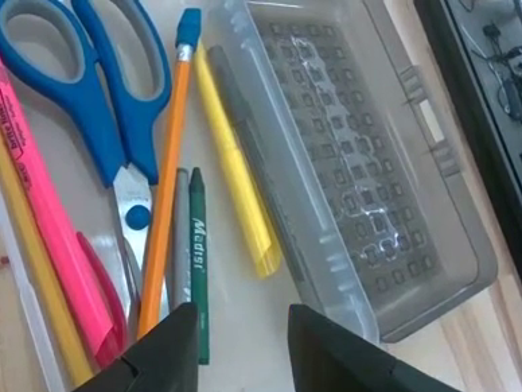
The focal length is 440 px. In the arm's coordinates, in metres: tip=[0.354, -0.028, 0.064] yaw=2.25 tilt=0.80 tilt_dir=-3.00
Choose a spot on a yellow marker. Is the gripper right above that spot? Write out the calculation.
Yellow marker: pixel (236, 177)
Going straight down, the gripper lands at: (135, 344)
Gap right in the image ≈ 0.042 m
Gap up in the image ≈ 0.079 m
Image right, in the arm's axes = (cos(yaw), sin(yaw)) = (cos(2.25), sin(2.25)) = (-0.628, 0.778)
Image up, in the arm's axes = (-sin(yaw), cos(yaw)) = (-0.778, -0.628)
Move = gap right × image right + gap up × image up = 0.042 × (-0.628, 0.778) + 0.079 × (-0.778, -0.628) = (-0.088, -0.017) m
New position = tip + move = (0.354, -0.028) + (-0.088, -0.017) = (0.266, -0.045) m
Distance to move = √((-0.088)² + (-0.017)²) = 0.090 m
Lined up (within 0.02 m)? 0.090 ≥ 0.02, so no
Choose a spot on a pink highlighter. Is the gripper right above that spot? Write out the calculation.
Pink highlighter: pixel (34, 182)
Going straight down, the gripper lands at: (135, 344)
Gap right in the image ≈ -0.047 m
Gap up in the image ≈ 0.057 m
Image right, in the arm's axes = (cos(yaw), sin(yaw)) = (cos(2.25), sin(2.25)) = (-0.628, 0.778)
Image up, in the arm's axes = (-sin(yaw), cos(yaw)) = (-0.778, -0.628)
Move = gap right × image right + gap up × image up = -0.047 × (-0.628, 0.778) + 0.057 × (-0.778, -0.628) = (-0.015, -0.072) m
New position = tip + move = (0.354, -0.028) + (-0.015, -0.072) = (0.339, -0.100) m
Distance to move = √((-0.015)² + (-0.072)²) = 0.074 m
Lined up (within 0.02 m)? 0.074 ≥ 0.02, so no
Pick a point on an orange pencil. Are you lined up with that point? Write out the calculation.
Orange pencil: pixel (164, 177)
Going straight down, the gripper lands at: (135, 344)
Gap right in the image ≈ 0.005 m
Gap up in the image ≈ 0.070 m
Image right, in the arm's axes = (cos(yaw), sin(yaw)) = (cos(2.25), sin(2.25)) = (-0.628, 0.778)
Image up, in the arm's axes = (-sin(yaw), cos(yaw)) = (-0.778, -0.628)
Move = gap right × image right + gap up × image up = 0.005 × (-0.628, 0.778) + 0.070 × (-0.778, -0.628) = (-0.058, -0.040) m
New position = tip + move = (0.354, -0.028) + (-0.058, -0.040) = (0.296, -0.068) m
Distance to move = √((-0.058)² + (-0.040)²) = 0.070 m
Lined up (within 0.02 m)? 0.070 ≥ 0.02, so no
